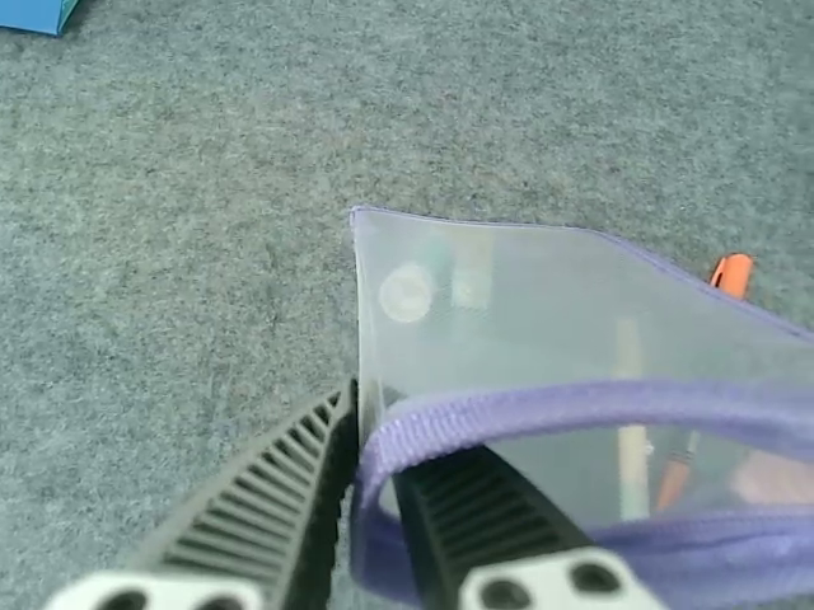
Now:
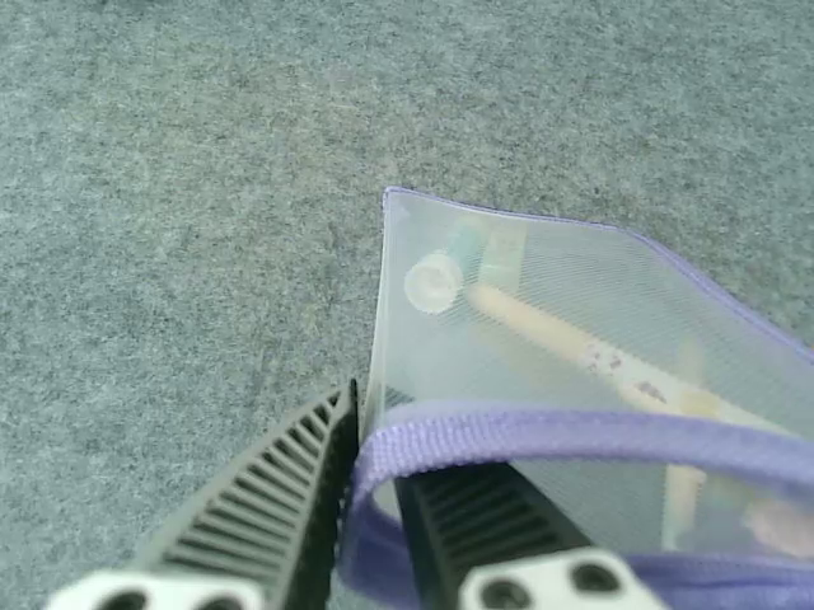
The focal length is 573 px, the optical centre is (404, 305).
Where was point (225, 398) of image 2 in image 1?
[178, 429]
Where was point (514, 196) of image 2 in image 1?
[446, 197]
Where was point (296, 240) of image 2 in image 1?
[236, 264]
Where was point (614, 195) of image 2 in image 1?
[543, 186]
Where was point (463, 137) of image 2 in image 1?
[391, 146]
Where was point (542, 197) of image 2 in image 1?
[473, 196]
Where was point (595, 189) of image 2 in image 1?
[524, 183]
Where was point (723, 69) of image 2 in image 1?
[635, 54]
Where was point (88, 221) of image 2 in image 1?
[23, 269]
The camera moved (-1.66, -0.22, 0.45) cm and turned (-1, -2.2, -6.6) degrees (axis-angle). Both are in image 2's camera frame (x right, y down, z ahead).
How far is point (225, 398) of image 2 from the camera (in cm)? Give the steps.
Match in image 1: (178, 429)
Lens distortion: small
Without the rotation = (178, 429) rotated by (1, 2.2, 6.6) degrees = (192, 392)
Shift in x = 192 - 225 = -33 px
Pixels from centre = 192 - 404 = -212 px
Depth = (focal length * move right - pixels from centre * move ahead) / shift = (573 * (-1.66) - (-212) * 0.45) / (-33) = (-951.18 - (-95.4)) / (-33) = -855.78 / (-33) = 25.9 cm
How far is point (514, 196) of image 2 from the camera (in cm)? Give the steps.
Match in image 1: (446, 197)
Lens distortion: small
Without the rotation = (446, 197) rotated by (1, 2.2, 6.6) degrees = (481, 193)
Shift in x = 481 - 514 = -33 px
Pixels from centre = 481 - 404 = 77 px
Depth = (focal length * move right - pixels from centre * move ahead) / shift = (573 * (-1.66) - 77 * 0.45) / (-33) = (-951.18 - 34.65) / (-33) = -985.83 / (-33) = 29.9 cm
